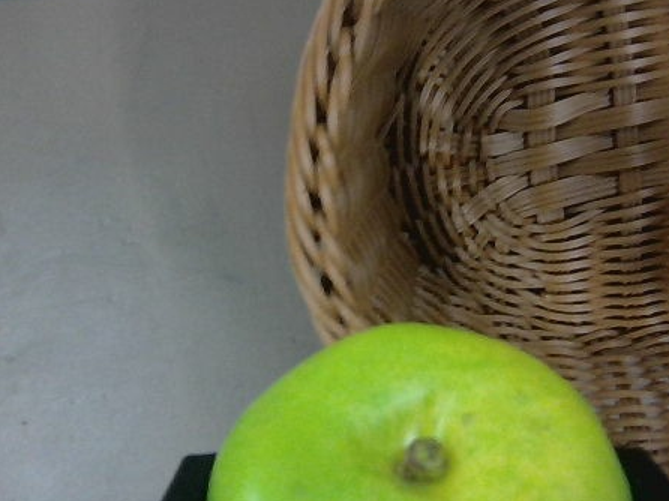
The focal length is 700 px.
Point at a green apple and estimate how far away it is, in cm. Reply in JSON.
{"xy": [420, 453], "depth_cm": 12.6}
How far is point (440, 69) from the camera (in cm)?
26.4
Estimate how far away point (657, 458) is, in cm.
25.3
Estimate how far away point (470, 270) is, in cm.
28.5
